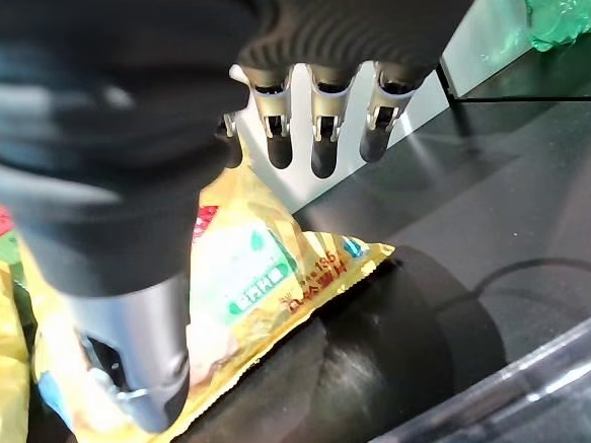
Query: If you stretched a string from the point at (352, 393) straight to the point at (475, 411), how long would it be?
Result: Somewhere around 0.053 m.
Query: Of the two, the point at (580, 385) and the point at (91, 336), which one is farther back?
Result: The point at (580, 385), by depth.
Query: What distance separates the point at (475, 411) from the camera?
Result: Roughly 0.125 m.
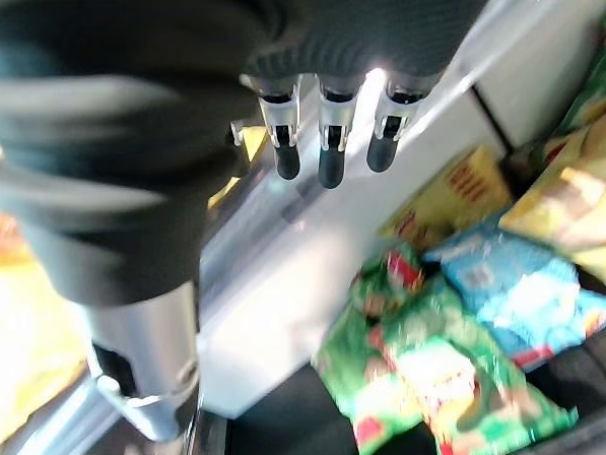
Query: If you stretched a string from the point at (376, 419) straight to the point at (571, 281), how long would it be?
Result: Somewhere around 0.310 m.
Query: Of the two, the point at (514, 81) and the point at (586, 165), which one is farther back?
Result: The point at (514, 81), by depth.
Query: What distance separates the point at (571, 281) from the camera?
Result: Roughly 0.392 m.
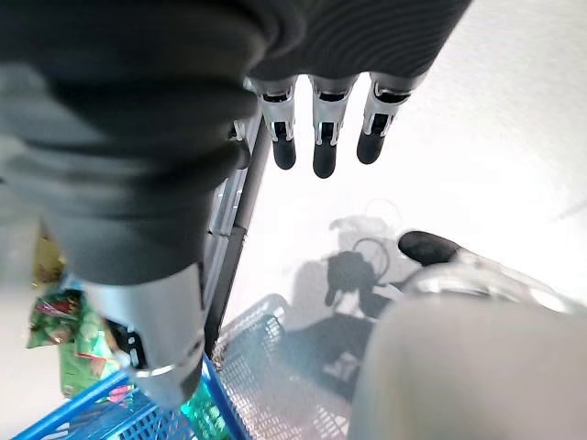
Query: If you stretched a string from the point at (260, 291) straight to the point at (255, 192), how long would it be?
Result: Somewhere around 0.242 m.
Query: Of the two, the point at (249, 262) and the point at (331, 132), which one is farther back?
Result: The point at (249, 262), by depth.
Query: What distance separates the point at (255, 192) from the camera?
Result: Roughly 0.708 m.
